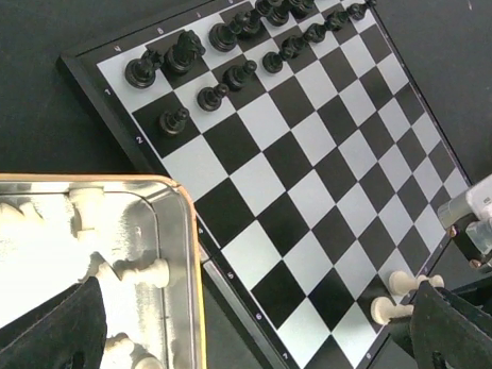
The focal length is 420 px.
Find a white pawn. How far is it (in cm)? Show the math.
Position in the image: (385, 311)
Endpoints: (371, 307), (403, 316)
Size in the image = √((403 − 371)² + (316 − 307)²) = 33 px
Physical size ≈ 2.2 cm
Distance = focal length × physical size / size in the image = 420 × 2.2 / 33 = 28.0 cm
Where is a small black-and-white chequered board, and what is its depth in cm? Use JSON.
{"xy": [321, 171], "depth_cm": 30.8}
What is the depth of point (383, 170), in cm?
34.5
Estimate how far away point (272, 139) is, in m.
0.289
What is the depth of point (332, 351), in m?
0.279
